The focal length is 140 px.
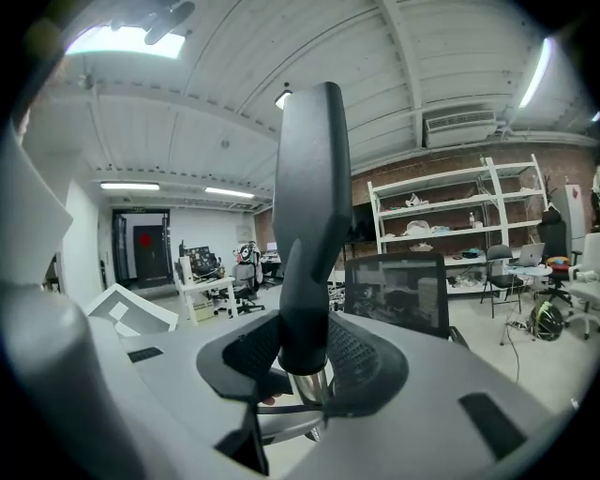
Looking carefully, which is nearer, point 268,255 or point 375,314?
point 375,314

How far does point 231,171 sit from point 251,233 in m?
3.25

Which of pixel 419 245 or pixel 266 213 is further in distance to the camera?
pixel 266 213

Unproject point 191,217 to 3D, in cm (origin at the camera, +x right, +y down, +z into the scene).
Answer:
(-396.6, -91.1, 426.0)

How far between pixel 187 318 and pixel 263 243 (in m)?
3.78

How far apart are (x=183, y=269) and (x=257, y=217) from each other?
4.80m

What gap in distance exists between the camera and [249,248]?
7.819 feet

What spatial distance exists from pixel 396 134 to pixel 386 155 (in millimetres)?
611

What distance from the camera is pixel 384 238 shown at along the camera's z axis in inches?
88.11

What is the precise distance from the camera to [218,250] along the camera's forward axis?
4.90 metres

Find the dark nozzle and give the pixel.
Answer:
[309,217]

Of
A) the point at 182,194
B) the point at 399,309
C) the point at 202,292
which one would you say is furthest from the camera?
the point at 182,194

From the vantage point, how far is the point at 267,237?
5389 millimetres

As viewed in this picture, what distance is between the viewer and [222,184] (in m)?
3.42

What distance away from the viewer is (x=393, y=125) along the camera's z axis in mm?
1849

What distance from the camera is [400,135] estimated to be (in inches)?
82.14

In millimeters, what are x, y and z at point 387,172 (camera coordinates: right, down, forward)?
(1858, -1580, 2679)

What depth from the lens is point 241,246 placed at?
2533mm
